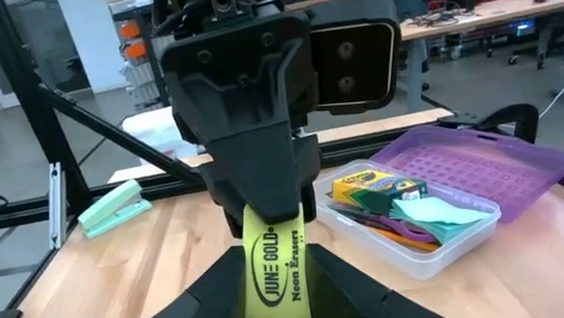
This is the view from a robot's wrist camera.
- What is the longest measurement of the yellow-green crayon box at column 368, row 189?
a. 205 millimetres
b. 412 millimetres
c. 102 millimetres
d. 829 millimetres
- c
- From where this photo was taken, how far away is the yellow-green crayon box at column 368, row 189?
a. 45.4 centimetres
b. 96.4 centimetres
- a
